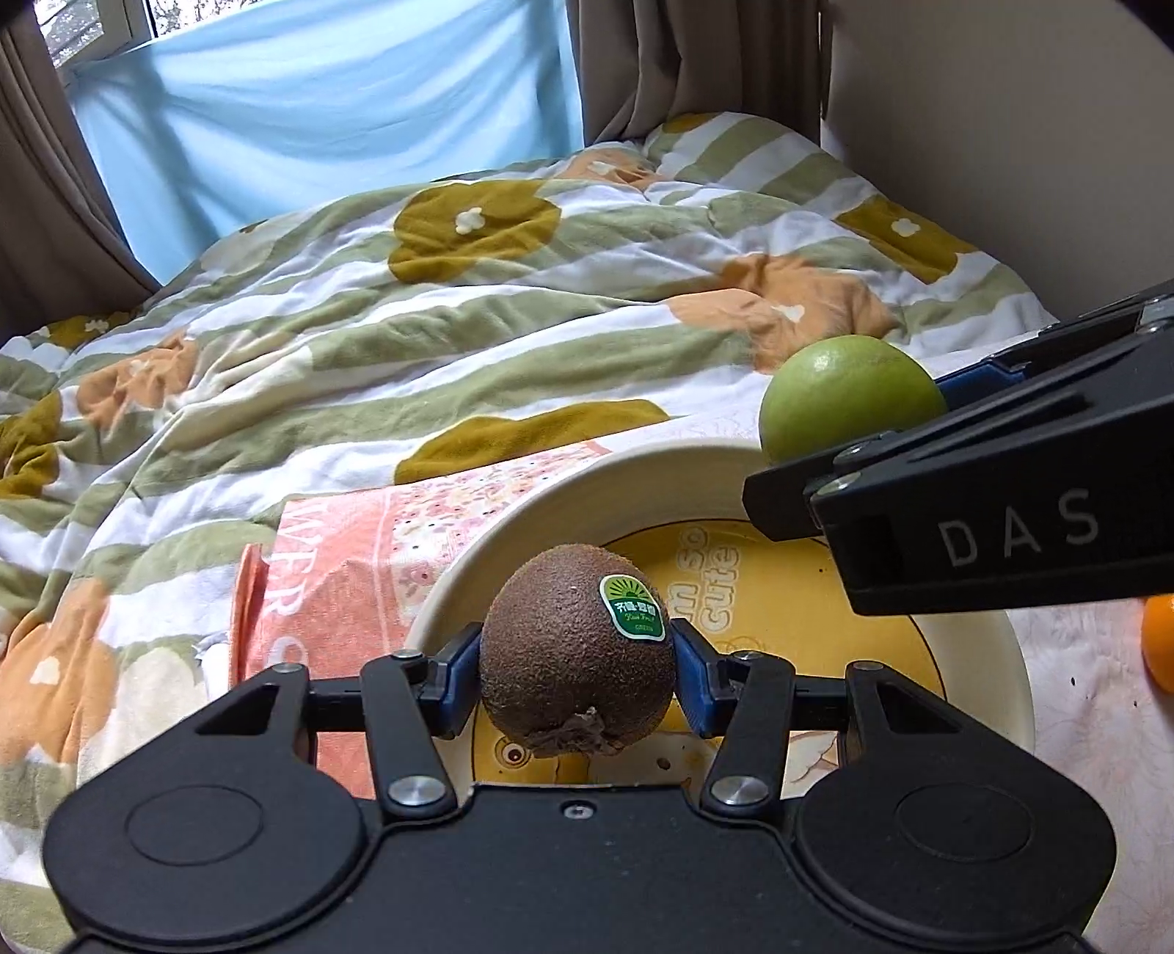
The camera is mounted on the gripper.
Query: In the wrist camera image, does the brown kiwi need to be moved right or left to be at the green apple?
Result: right
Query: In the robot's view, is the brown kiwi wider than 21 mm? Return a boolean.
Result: true
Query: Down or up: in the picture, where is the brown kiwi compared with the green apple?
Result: down
